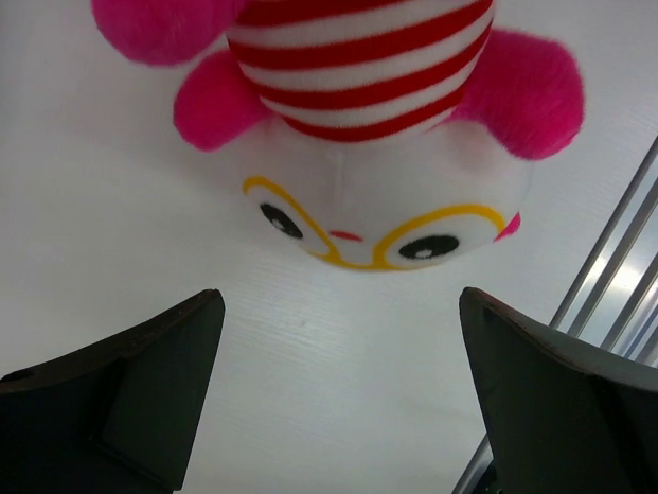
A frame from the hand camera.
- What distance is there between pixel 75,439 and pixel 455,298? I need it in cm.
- 24.6 centimetres
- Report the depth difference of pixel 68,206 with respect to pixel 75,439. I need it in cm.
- 17.9 centimetres
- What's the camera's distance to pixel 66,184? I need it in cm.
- 24.5 centimetres
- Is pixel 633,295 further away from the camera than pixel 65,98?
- yep
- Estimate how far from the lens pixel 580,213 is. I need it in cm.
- 26.8 centimetres
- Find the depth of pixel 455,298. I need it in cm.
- 28.0 centimetres
